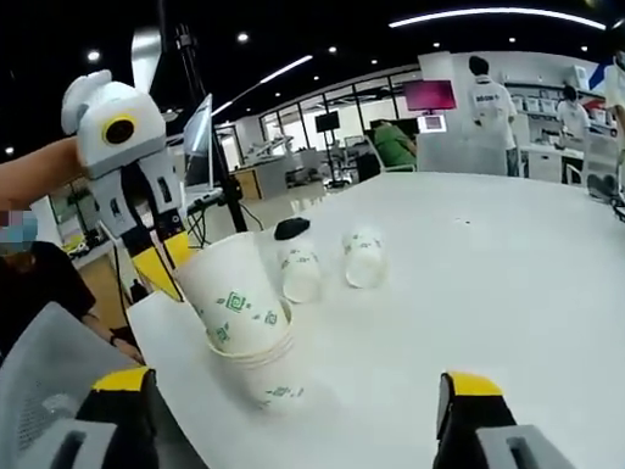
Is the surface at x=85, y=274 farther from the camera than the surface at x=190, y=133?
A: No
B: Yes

B

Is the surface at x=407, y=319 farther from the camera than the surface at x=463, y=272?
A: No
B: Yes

A

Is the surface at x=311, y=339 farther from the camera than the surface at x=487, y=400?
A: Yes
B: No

A

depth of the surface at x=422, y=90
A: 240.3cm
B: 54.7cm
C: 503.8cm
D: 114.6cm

A

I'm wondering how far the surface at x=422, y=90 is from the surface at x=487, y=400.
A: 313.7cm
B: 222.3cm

A

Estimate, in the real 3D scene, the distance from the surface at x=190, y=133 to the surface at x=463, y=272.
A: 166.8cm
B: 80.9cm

B

